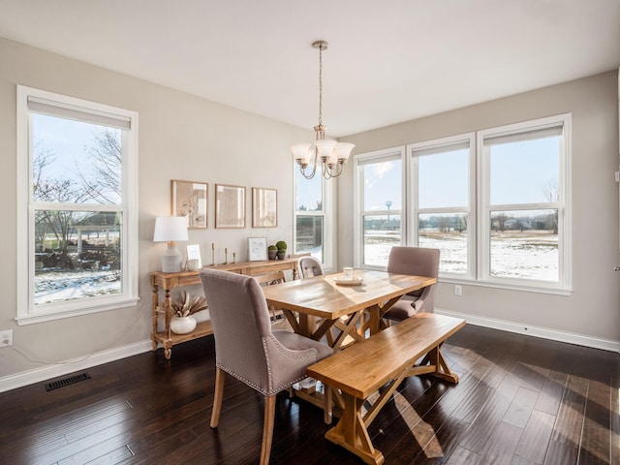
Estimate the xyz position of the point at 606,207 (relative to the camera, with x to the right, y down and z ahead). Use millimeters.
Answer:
(2853, -237, 3201)

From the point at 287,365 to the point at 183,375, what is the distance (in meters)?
1.40

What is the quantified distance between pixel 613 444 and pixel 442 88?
126 inches

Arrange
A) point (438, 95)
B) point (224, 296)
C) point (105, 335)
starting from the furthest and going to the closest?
point (438, 95) > point (105, 335) > point (224, 296)

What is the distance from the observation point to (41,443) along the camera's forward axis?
1897 mm

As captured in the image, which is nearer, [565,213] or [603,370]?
[603,370]

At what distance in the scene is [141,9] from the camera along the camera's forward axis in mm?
2203

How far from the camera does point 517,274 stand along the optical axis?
3.80 metres

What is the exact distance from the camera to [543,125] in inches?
140

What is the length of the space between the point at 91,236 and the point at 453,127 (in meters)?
4.20

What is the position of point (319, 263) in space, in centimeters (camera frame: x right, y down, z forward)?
(10, 33, 346)

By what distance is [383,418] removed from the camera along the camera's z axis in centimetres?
210

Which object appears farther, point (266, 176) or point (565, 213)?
point (266, 176)

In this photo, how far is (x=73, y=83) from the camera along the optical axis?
2836 millimetres

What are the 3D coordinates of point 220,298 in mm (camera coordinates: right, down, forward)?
(-492, 364, 1829)

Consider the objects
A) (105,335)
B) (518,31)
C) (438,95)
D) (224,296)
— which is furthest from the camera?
(438,95)

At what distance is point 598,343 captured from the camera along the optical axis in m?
3.25

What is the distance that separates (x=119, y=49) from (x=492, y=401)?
12.7 ft

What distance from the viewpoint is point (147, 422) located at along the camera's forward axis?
2072mm

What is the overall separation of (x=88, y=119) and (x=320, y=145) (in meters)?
2.09

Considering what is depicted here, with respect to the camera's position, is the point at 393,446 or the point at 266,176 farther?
the point at 266,176

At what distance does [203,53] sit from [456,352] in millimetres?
3497

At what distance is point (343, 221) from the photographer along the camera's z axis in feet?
18.0
